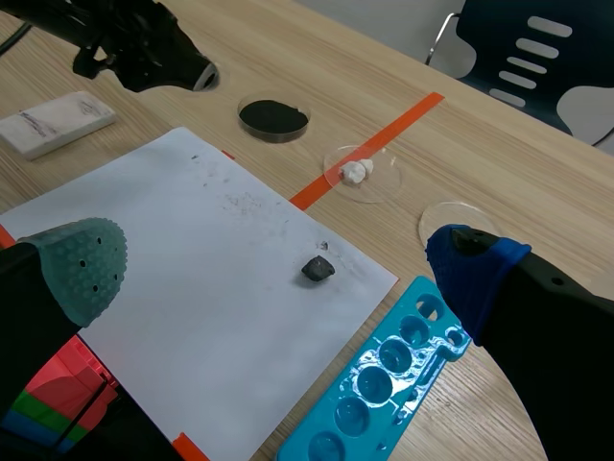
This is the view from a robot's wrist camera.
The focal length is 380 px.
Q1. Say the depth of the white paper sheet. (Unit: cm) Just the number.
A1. 29.1

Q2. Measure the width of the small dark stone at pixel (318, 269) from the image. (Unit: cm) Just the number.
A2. 2.0

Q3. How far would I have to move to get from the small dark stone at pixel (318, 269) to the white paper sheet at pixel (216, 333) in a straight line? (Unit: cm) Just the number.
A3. 9.7

